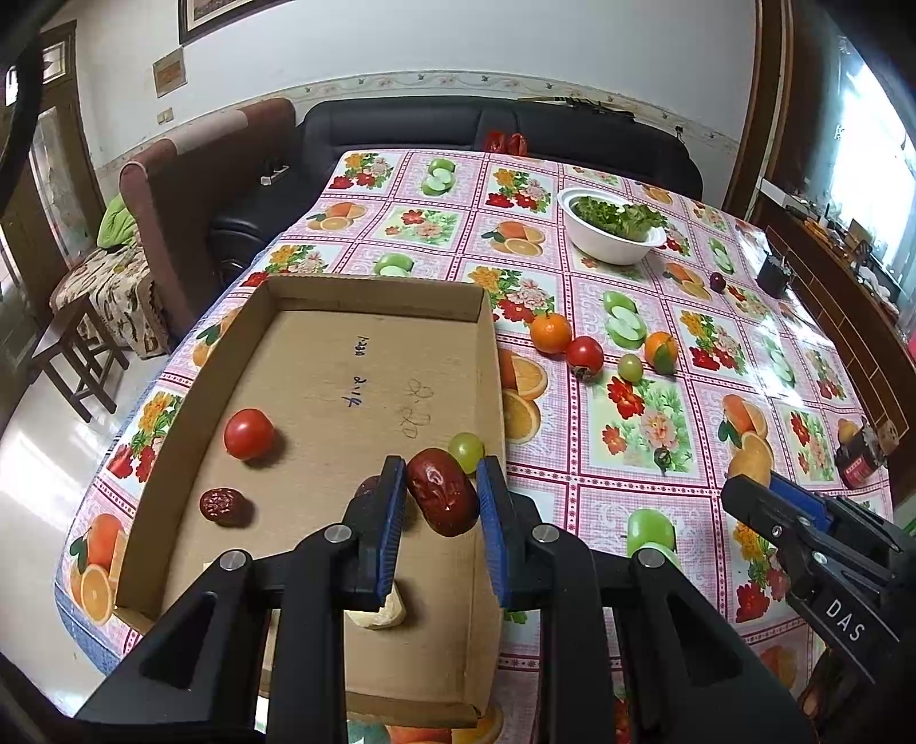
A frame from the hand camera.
Tapping the red date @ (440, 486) on its right side as the camera sees it: will that move the red date away from the red cherry tomato @ (246, 438)?
no
If a person has spotted the red date, is looking leftward in the picture the right advice for finding the red cherry tomato @ (246, 438)?
yes
Is the claim 'the red date is nearer the camera than the green grape @ (465, 448)' true?
yes
